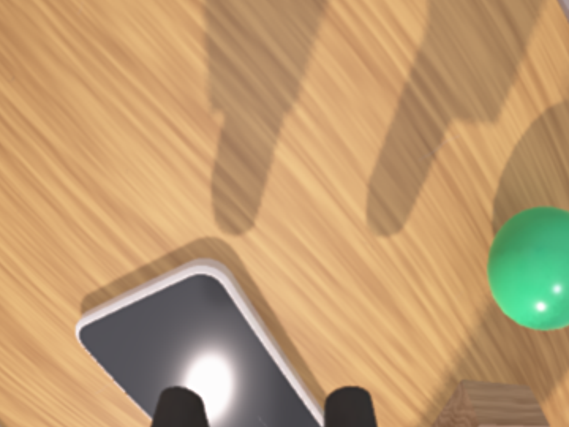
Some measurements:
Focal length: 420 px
Of the ball at (544, 268) and the phone at (226, 367), the one nearer the lens is the ball.
The scene depth at point (206, 30) is 11.2 cm.
How much farther point (198, 374) is than point (432, 35) from the camera: 3.9 cm.
Looking through the camera, point (64, 192) is about 13.1 cm away.
From the viewpoint of this photo, point (62, 65) is 11.4 cm away.
Measured in 3D, the distance from point (206, 30) to the phone at (226, 367) is 11.5 cm.
The segment joining the ball at (544, 268) and point (62, 65) has a length of 15.4 cm.
